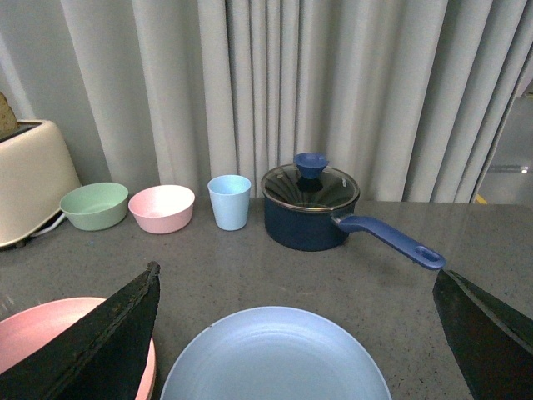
Operator: Which direction along each gripper axis, and how far, to get the fingertips on the pink plate located at 27,331? Measure in cm.
Robot: 28.6 cm to the left / 24.8 cm down / 17.9 cm forward
